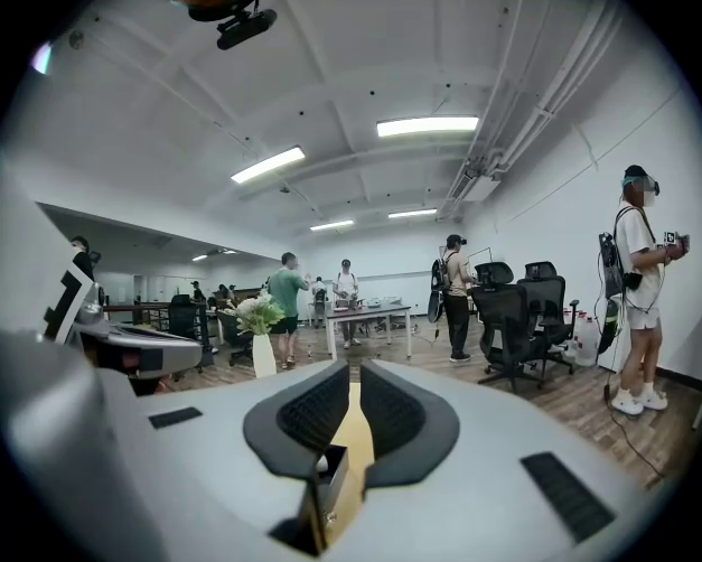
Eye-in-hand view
**Question:** Which is farther away in this picture, pixel (478, 151) or pixel (410, 264)? Tell me briefly.
**Answer:** Of pixel (478, 151) and pixel (410, 264), the one with the larger depth is pixel (410, 264).

**Question:** Distance, pixel (422, 166) to pixel (410, 264)? Answer in m. Round it. Tell me briefly.
**Answer:** Straight-line distance, pixel (422, 166) to pixel (410, 264): 3.1 m.

**Question:** I need to know if pixel (445, 215) is closer than 10 m to the camera. Return a boolean.
**Answer:** true

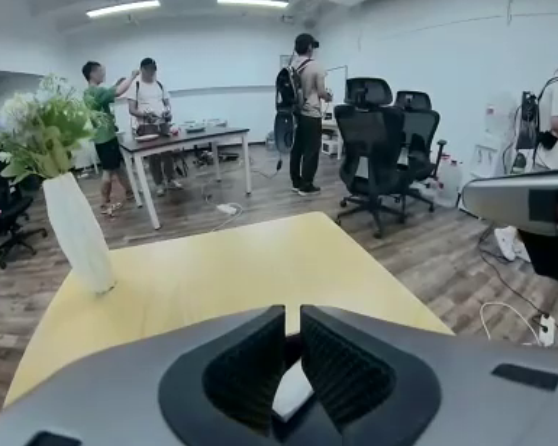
**Question:** Which is farther away in this picture, pixel (402, 199) or pixel (381, 251)? Tell me briefly.
**Answer:** Of pixel (402, 199) and pixel (381, 251), the one with the larger depth is pixel (402, 199).

**Question:** Distance, pixel (336, 158) to pixel (241, 90)? Answer in m. Round it. Tell me briefly.
**Answer:** Straight-line distance, pixel (336, 158) to pixel (241, 90): 3.0 m.

**Question:** I need to know if pixel (336, 158) is closer than 2 m to the camera. Return a boolean.
**Answer:** false

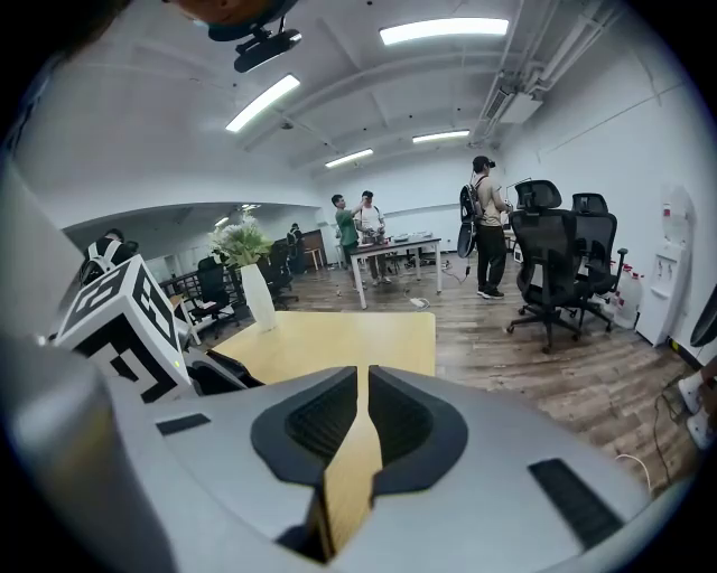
**Question:** Which is farther away in this picture, pixel (258, 151) or pixel (337, 318)? Tell me briefly.
**Answer:** Of pixel (258, 151) and pixel (337, 318), the one with the larger depth is pixel (258, 151).

**Question:** Distance, pixel (328, 293) to pixel (258, 151)? Answer in m. Round it. Tell me briefly.
**Answer:** Straight-line distance, pixel (328, 293) to pixel (258, 151): 3.9 m.

**Question:** I need to know if pixel (472, 153) is closer than 9.1 m to the camera. Return a boolean.
**Answer:** true

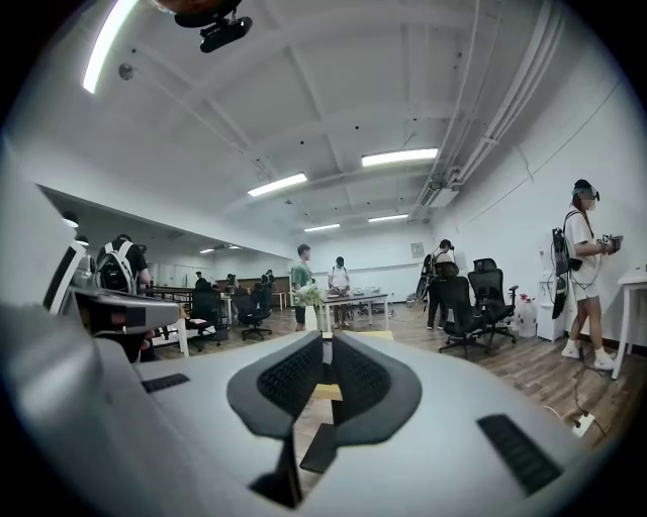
**Question:** Which is farther away in this picture, pixel (389, 246) or pixel (370, 201)? Tell me briefly.
**Answer:** Of pixel (389, 246) and pixel (370, 201), the one with the larger depth is pixel (389, 246).

**Question:** Distance, pixel (386, 227) to pixel (389, 246)? Answer in m. Round it. Tell me briefly.
**Answer:** Straight-line distance, pixel (386, 227) to pixel (389, 246): 0.8 m.

**Question:** I need to know if pixel (386, 227) is closer than 4.6 m to the camera. Return a boolean.
**Answer:** false

